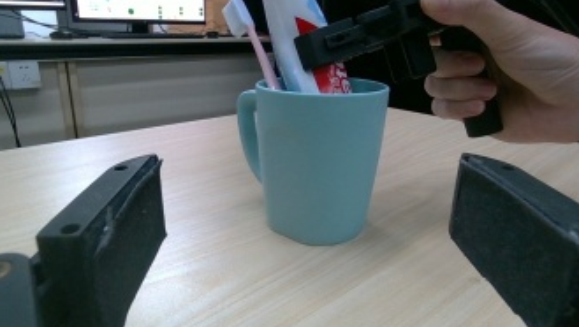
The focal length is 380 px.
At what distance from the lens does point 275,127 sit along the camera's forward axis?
22.9 cm

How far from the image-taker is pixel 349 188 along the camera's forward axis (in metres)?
0.243

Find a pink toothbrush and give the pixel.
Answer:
(263,58)

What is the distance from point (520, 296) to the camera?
0.075 metres

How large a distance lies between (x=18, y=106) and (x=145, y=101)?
0.424 metres

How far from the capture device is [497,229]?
0.267 feet

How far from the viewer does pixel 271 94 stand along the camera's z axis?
0.220 m

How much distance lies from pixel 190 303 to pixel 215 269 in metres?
0.031

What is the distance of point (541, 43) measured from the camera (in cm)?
22.0

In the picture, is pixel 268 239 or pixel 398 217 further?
pixel 398 217

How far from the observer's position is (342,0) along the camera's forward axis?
1.470 metres

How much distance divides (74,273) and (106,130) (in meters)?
1.484

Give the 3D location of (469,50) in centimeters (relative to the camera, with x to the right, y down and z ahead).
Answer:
(11.9, -7.6, 25.7)

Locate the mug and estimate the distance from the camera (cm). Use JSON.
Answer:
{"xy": [314, 159], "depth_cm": 22.8}

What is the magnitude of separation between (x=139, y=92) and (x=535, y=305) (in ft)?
4.994

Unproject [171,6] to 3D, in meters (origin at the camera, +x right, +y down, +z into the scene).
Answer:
(-0.533, -0.711, 1.664)

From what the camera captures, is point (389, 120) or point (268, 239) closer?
point (268, 239)

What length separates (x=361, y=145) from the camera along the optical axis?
0.770 ft

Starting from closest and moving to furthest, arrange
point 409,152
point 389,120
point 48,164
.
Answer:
point 48,164 < point 409,152 < point 389,120
